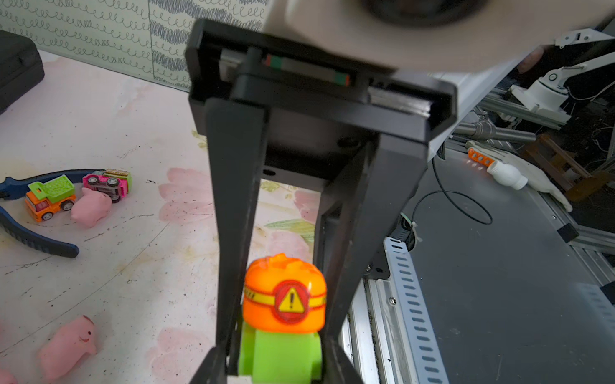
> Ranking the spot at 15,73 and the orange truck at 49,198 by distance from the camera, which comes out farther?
spot at 15,73
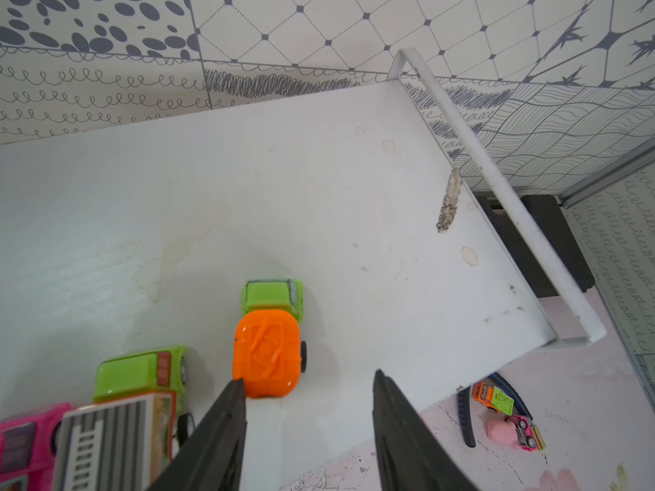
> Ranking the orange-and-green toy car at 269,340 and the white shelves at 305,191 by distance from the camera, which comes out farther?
white shelves
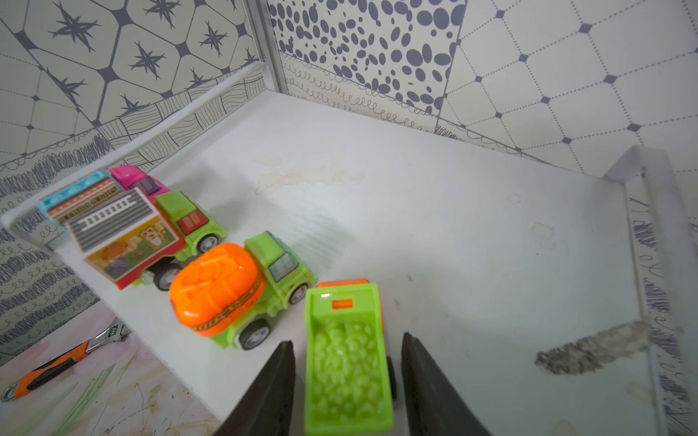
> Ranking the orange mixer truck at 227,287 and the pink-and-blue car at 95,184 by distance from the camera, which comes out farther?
pink-and-blue car
